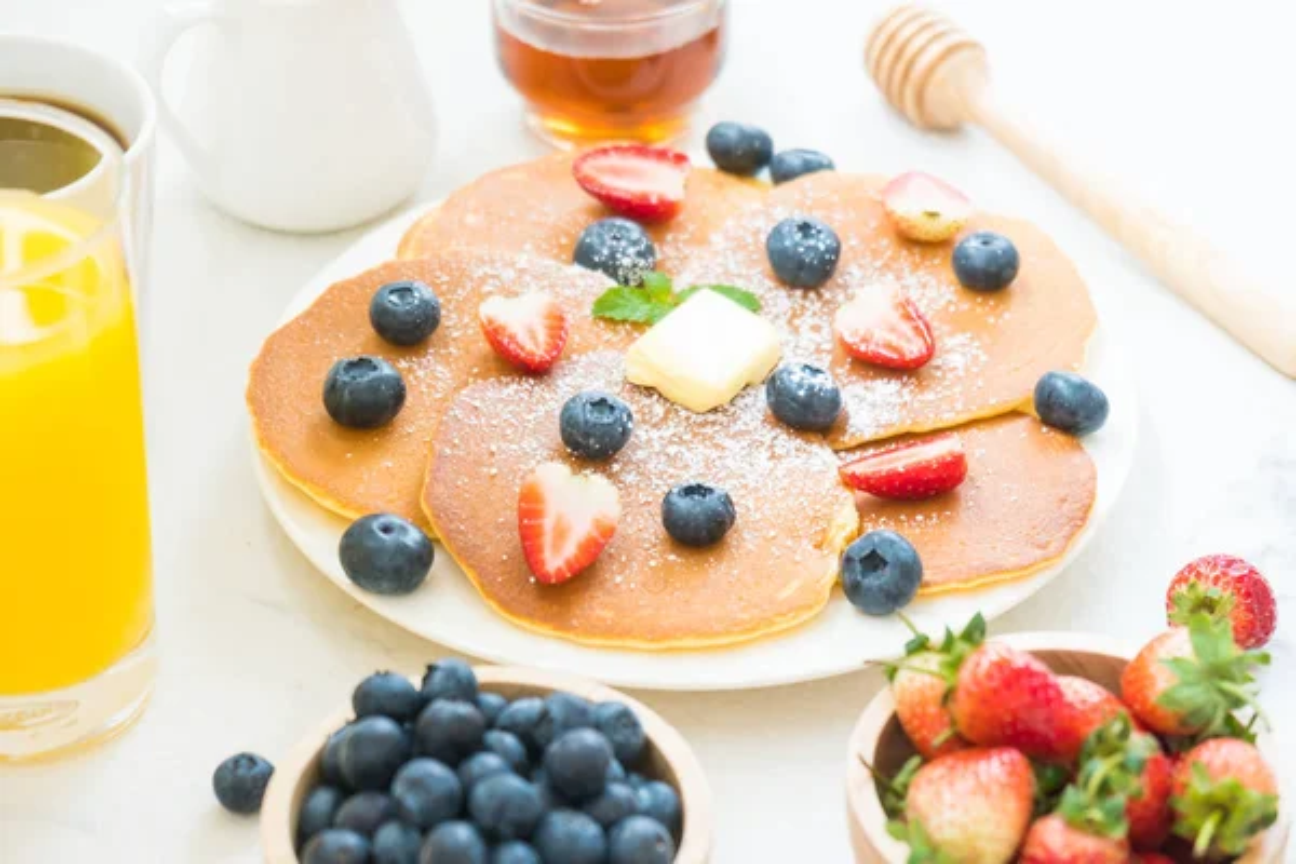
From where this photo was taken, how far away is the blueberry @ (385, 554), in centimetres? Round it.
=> 76 cm
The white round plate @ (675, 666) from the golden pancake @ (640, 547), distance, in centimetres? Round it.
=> 5 cm
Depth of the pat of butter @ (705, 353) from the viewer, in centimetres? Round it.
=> 83 cm
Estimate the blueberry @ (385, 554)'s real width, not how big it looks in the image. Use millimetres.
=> 22 mm
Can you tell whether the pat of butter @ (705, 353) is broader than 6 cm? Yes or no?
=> No
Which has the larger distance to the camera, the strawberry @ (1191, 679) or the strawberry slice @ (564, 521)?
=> The strawberry slice
